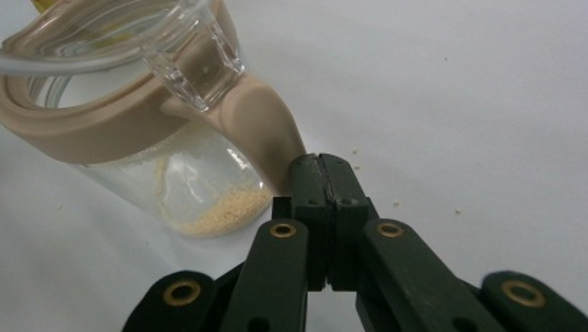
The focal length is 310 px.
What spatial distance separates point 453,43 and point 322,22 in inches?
3.60

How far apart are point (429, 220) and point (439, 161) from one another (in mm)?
32

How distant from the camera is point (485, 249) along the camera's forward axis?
0.131m

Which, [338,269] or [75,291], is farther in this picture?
[75,291]

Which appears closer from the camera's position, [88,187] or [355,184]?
[355,184]

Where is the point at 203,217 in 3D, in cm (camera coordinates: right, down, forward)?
(-4.9, 2.8, 16.7)

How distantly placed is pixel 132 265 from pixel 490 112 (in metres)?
0.204

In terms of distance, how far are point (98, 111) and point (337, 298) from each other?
0.369 ft

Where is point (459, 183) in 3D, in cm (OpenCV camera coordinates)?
(7.8, 0.8, 14.8)

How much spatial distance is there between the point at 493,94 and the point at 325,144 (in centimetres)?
9.4

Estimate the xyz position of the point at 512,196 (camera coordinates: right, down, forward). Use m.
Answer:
(0.098, 0.014, 0.139)

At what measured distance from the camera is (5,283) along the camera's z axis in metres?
0.175

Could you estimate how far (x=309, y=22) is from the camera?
0.234m

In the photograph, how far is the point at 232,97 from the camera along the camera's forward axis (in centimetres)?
7.9

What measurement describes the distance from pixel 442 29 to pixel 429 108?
6.6 centimetres

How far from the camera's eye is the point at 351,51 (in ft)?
0.685

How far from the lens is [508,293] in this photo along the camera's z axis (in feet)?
0.172

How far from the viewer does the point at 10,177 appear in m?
0.219

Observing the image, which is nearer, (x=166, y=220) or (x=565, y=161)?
(x=565, y=161)

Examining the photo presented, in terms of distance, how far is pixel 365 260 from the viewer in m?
0.069

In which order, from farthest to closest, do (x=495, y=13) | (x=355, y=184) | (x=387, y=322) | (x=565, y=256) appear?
(x=495, y=13) → (x=565, y=256) → (x=355, y=184) → (x=387, y=322)

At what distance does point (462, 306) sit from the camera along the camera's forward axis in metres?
0.048

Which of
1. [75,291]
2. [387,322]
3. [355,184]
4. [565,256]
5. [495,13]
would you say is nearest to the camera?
[387,322]
